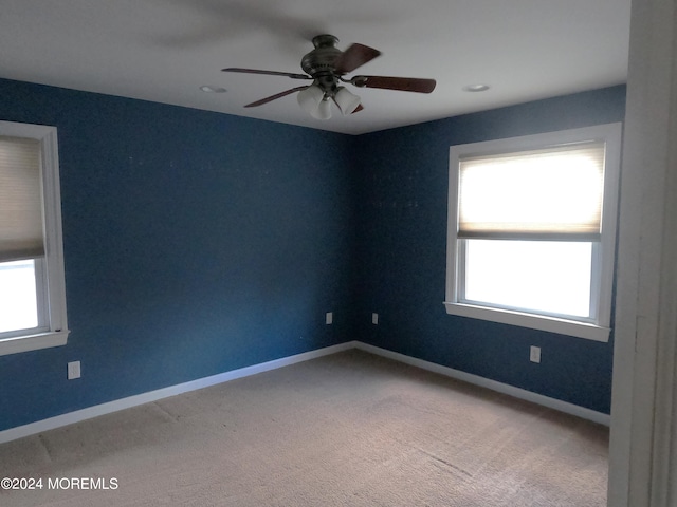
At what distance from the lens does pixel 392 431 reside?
120 inches

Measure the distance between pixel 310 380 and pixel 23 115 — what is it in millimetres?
2963

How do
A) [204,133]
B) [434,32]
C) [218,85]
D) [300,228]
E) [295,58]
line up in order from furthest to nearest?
1. [300,228]
2. [204,133]
3. [218,85]
4. [295,58]
5. [434,32]

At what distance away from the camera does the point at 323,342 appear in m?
4.67

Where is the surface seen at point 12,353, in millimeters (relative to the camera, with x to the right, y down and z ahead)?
(-2167, 664, 2875)

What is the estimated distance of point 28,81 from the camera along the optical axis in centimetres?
284

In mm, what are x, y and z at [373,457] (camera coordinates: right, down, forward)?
(222, 1281, 2711)

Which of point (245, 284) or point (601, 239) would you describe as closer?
point (601, 239)

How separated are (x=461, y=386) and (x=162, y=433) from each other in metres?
2.45

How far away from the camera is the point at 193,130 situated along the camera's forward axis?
359cm

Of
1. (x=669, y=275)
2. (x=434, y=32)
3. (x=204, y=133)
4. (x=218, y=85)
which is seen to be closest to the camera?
(x=669, y=275)

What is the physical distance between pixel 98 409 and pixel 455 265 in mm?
3126

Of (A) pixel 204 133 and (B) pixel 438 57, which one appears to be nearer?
(B) pixel 438 57

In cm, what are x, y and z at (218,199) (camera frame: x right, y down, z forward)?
(-105, -47, 378)

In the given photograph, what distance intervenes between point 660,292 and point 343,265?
4317 mm

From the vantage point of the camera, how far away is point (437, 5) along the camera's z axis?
1838 millimetres

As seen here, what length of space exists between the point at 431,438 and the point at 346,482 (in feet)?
2.45

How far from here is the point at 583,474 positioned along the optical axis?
8.32 feet

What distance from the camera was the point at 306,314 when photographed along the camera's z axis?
14.7 feet

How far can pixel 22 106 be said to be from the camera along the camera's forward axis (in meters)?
2.84

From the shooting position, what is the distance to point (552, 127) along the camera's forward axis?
3242 mm

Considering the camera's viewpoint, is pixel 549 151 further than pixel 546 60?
Yes

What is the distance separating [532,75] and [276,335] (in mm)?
3068
